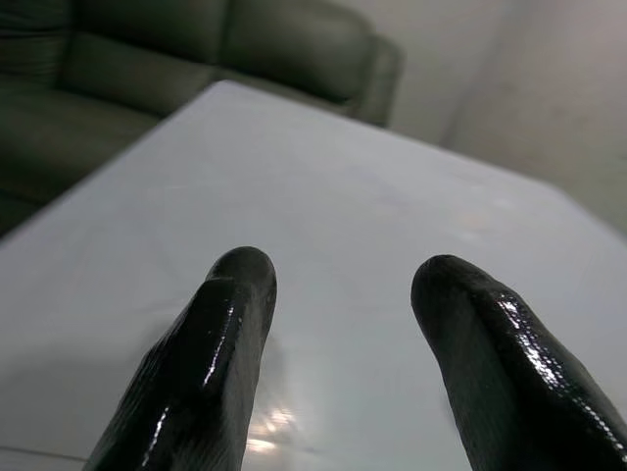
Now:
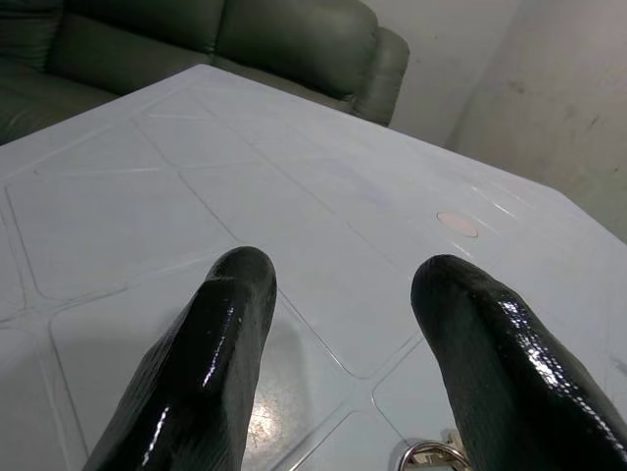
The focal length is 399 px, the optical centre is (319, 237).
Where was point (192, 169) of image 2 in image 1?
[244, 185]
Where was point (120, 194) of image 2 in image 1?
[198, 211]
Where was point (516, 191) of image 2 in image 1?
[514, 190]
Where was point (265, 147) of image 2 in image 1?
[295, 161]
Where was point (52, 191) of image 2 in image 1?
[148, 211]
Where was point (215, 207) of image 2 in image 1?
[271, 218]
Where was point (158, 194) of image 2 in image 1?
[225, 209]
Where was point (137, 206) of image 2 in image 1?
[214, 220]
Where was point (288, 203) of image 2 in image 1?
[327, 211]
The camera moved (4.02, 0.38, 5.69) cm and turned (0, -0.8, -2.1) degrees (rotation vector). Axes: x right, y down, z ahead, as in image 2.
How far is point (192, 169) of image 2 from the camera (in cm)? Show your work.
Match in image 1: (244, 185)
Lens distortion: small
Corrected for the turn = (244, 185) rotated by (0, 0.8, 2.1) degrees = (252, 183)
Disparity in x = 252 - 192 = 60 px
Pixels from centre = 252 - 319 = -67 px
Depth = (focal length * move right - pixels from centre * move ahead) / disparity = (399 * 4.02 - (-67) * 5.69) / 60 = (1603.98 - (-381.23)) / 60 = 1985.21 / 60 = 33.1 cm
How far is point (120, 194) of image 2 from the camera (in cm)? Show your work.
Match in image 1: (198, 211)
Lens distortion: small
Corrected for the turn = (198, 211) rotated by (0, 0.8, 2.1) degrees = (205, 207)
Disparity in x = 205 - 120 = 85 px
Pixels from centre = 205 - 319 = -114 px
Depth = (focal length * move right - pixels from centre * move ahead) / disparity = (399 * 4.02 - (-114) * 5.69) / 85 = (1603.98 - (-648.66)) / 85 = 2252.64 / 85 = 26.5 cm
